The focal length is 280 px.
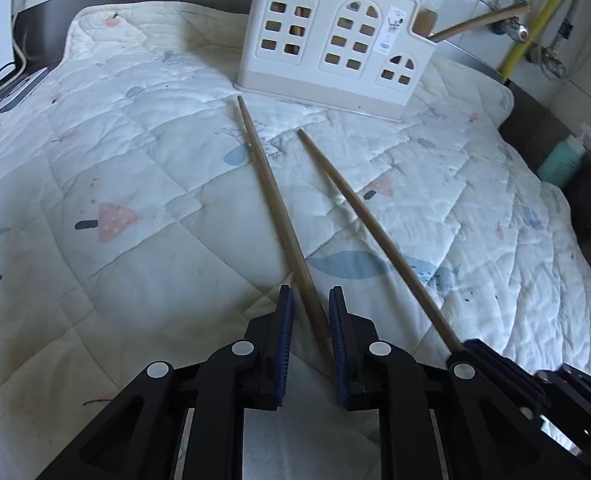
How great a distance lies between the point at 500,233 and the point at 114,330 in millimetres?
286

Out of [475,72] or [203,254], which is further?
[475,72]

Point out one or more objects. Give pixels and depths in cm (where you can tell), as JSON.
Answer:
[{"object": "white utensil holder", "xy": [335, 50], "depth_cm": 21.4}, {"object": "quilted cloth", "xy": [82, 159], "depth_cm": 14.6}, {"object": "teal bottle", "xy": [561, 163]}]

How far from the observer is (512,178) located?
29.2 cm

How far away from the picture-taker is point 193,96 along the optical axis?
218 millimetres

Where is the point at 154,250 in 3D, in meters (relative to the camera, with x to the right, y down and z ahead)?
(-0.070, 0.006, 0.125)

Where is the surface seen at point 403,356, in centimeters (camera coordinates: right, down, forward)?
(3.1, 3.5, 7.3)

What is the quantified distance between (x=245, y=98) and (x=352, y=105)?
0.111 m

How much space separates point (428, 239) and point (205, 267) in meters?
0.141

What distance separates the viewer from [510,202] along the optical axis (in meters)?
0.245

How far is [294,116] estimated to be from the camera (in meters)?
0.231

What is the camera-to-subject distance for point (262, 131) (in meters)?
0.205

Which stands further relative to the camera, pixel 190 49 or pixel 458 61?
pixel 458 61

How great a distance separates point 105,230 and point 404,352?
146 millimetres

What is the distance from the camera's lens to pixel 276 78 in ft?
0.777

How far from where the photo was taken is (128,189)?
0.141 meters

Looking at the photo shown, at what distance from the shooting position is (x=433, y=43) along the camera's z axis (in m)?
0.206

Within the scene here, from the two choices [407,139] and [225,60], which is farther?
[225,60]
